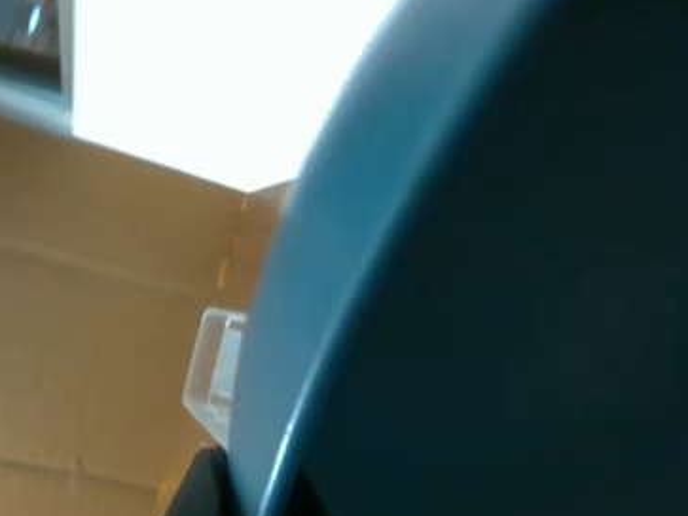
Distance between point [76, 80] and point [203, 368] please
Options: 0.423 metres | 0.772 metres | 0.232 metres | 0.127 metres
0.423 metres
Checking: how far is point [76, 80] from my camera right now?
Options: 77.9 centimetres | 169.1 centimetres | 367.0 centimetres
77.9 centimetres
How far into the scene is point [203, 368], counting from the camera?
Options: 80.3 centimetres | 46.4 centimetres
80.3 centimetres
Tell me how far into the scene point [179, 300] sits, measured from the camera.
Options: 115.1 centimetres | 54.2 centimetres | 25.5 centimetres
115.1 centimetres
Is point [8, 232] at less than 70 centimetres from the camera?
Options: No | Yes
No
